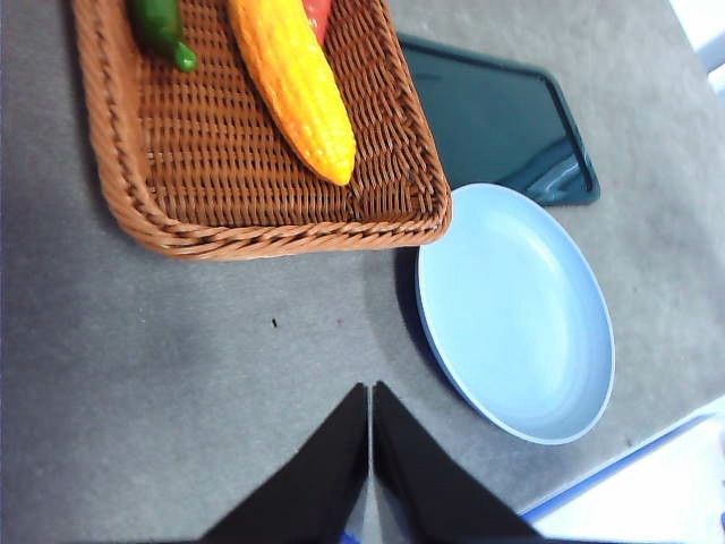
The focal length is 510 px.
If you ran np.fliplr on the photo, which side would the wicker basket located at <171, 232> appear on, left or right?
Answer:
right
With image x growing to the right, if the target is the corn and the gripper is at the green pepper located at <162, 27>, is the error (target x minus gripper x) negative or positive?
Answer:
positive
Cropping steadily from the left border, which object starts losing pixels first: the green pepper located at <162, 27> or the corn?
Answer:
the green pepper
Swinging the camera left or right would put the wicker basket located at <171, 232> closer to the centre of view. Which is it?
Answer:
left
